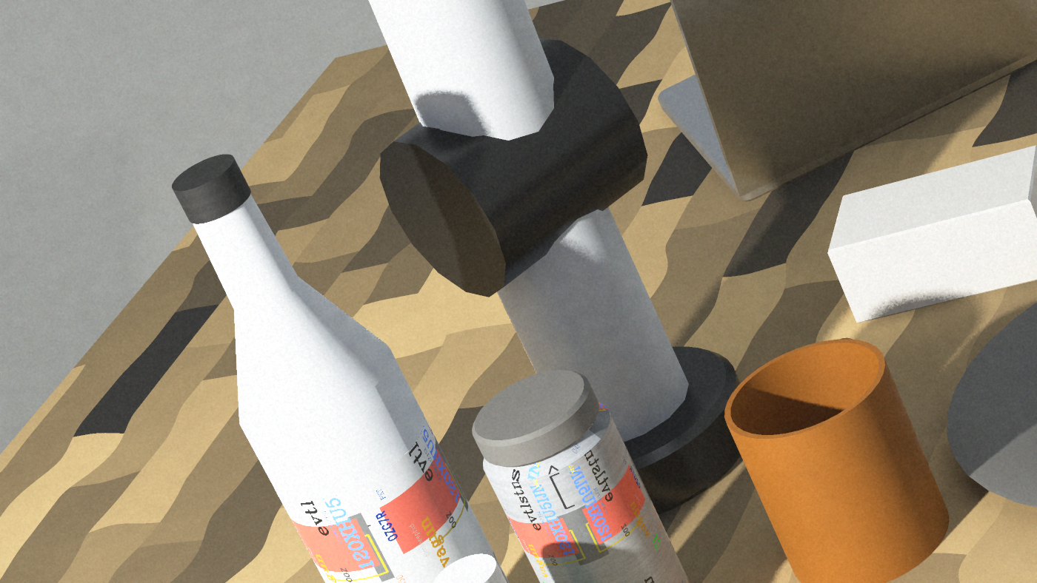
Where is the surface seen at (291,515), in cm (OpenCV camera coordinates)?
(-10.3, 10.2, 120.2)

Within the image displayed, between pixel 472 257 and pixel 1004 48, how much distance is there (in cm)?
46.5

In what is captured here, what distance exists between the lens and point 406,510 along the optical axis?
1.187 m

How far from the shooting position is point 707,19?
1512 millimetres

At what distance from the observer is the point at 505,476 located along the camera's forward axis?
1.176 metres

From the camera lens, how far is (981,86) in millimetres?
1628

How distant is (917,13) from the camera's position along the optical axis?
1568mm

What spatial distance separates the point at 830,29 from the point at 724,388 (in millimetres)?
289

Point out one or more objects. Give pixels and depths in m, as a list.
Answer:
- bottle [327,407]: 1.161 m

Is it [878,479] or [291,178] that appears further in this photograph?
[291,178]

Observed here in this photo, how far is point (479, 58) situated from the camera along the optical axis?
4.128 ft

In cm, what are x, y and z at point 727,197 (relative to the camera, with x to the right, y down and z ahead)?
(13.0, -5.9, 164.6)

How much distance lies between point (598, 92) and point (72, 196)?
3361 millimetres

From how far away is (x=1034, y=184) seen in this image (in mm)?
1392

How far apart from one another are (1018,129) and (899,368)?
0.249 m

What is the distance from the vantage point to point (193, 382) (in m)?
1.739

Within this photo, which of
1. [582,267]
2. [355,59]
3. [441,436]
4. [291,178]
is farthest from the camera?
[355,59]

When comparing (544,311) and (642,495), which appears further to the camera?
(544,311)
